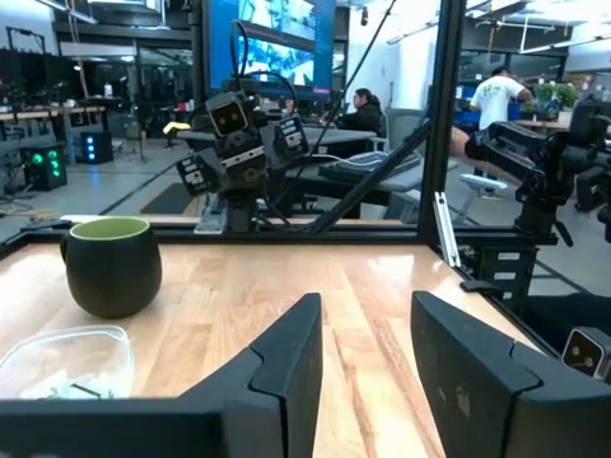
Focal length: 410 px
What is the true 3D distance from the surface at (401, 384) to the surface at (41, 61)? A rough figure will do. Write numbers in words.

five hundred twenty-six centimetres

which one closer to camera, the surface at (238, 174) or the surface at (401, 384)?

the surface at (401, 384)

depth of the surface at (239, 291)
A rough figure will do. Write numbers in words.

fifty-eight centimetres

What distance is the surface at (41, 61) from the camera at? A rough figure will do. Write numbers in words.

four hundred forty centimetres

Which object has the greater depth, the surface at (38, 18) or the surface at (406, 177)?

the surface at (38, 18)

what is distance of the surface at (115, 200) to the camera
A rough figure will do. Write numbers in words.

three hundred seventy-nine centimetres

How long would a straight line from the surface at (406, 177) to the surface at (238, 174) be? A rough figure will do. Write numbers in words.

fifty-two centimetres

